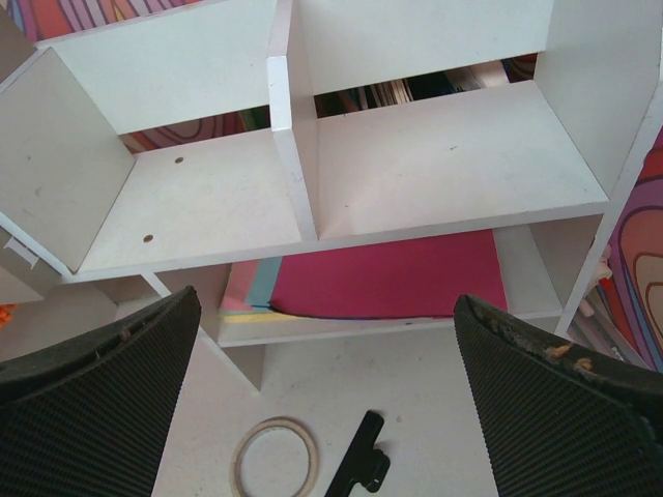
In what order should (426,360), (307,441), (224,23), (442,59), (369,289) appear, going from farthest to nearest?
(426,360) → (307,441) → (369,289) → (442,59) → (224,23)

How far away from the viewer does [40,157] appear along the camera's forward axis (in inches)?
11.27

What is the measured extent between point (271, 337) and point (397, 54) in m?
0.26

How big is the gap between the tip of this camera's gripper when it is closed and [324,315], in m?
0.22

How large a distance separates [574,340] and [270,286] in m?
0.33

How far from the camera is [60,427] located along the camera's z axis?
7.5 cm

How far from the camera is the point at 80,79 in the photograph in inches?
12.87

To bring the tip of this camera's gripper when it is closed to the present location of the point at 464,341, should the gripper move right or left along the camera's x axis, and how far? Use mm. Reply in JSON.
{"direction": "right", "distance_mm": 48}

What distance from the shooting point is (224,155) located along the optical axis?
0.36 metres

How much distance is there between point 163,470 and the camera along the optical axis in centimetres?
44.6

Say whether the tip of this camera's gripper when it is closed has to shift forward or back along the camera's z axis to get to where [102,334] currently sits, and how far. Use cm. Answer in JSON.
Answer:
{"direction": "back", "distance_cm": 5.1}

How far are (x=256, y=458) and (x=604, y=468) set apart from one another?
42.7cm

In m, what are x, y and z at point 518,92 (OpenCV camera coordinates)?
(0.153, -0.130, 0.330)

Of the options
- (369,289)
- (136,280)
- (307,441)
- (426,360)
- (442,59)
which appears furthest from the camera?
(136,280)

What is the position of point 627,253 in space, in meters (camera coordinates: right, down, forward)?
(0.311, 0.001, 0.426)

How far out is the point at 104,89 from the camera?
0.33 m

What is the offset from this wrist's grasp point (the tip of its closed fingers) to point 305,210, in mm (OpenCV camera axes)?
(-14, -43, 105)

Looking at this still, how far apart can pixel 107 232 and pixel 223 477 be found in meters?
0.28

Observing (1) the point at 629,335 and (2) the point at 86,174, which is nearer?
(2) the point at 86,174

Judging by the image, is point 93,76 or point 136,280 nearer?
point 93,76

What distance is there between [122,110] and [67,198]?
0.09 m

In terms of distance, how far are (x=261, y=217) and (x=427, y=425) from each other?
0.28 metres

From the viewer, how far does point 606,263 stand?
1.447ft

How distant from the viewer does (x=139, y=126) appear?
0.36 meters

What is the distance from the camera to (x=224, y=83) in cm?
32.8

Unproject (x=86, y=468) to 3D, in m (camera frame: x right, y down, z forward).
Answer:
(-0.050, 0.044, 0.083)
